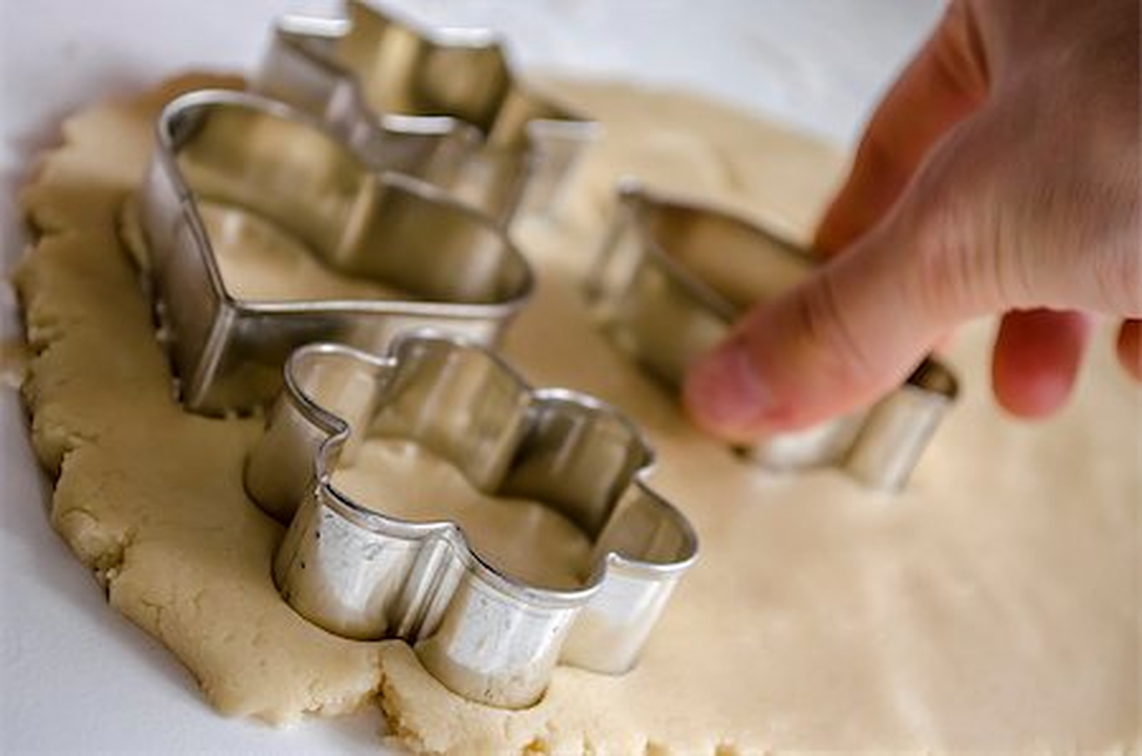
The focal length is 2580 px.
Give the true size of the metal cookie cutter at 435,556 along its longest axis. Answer in inches. Return JSON.
Answer:
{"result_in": 2.3}
i need the depth for the metal cookie cutter at 435,556
Answer in inches. Return JSON.
Answer:
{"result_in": 13.3}
